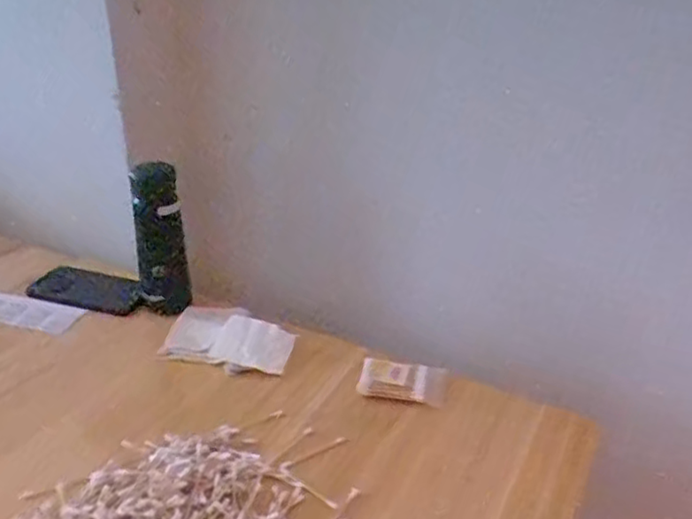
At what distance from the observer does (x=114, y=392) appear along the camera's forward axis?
743 millimetres

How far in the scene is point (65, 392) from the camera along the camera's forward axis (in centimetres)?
74.7

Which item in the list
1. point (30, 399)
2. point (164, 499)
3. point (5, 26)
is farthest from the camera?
point (5, 26)

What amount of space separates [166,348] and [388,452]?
0.956 feet

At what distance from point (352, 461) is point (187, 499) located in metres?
0.153

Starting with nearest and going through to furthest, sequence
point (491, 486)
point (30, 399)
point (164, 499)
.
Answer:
point (164, 499) → point (491, 486) → point (30, 399)

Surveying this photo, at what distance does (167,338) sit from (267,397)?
0.524ft

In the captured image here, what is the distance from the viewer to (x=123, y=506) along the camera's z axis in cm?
53.0

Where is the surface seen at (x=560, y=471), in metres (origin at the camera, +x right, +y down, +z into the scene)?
(0.198, 0.195, 0.614)

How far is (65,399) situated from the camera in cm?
74.3

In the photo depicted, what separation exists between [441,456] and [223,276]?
1.398ft

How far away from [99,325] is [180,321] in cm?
9.9

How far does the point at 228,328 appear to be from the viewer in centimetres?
75.5

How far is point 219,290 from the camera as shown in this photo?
943 mm

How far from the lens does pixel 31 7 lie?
0.864 meters

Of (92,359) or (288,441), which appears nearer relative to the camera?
(288,441)

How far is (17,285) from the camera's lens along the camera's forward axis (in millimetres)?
901

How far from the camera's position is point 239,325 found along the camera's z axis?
0.756 meters

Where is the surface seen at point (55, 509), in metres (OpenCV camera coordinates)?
(-0.246, 0.211, 0.564)

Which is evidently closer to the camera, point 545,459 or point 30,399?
point 545,459

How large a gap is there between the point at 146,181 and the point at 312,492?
0.388 meters

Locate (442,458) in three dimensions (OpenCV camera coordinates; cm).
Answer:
(8.9, 18.2, 61.3)
